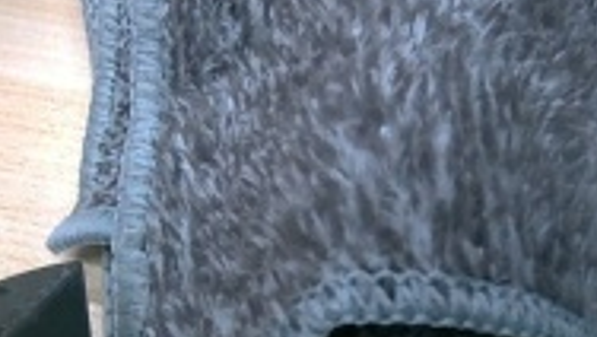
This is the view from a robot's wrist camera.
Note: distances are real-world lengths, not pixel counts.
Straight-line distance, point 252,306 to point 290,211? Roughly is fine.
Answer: Just about 11 millimeters.
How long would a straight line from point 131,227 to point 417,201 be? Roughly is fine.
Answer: Estimated: 39 millimeters.
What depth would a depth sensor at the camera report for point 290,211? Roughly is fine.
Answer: About 76 millimeters from the camera.
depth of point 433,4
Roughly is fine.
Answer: About 91 millimeters from the camera.
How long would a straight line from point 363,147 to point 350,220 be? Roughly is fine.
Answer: Looks like 9 millimeters.
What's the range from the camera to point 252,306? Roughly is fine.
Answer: That's 71 millimeters.
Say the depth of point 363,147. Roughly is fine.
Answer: Point 363,147 sits about 78 millimeters away.
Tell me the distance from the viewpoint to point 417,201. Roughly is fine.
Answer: Somewhere near 74 millimeters.
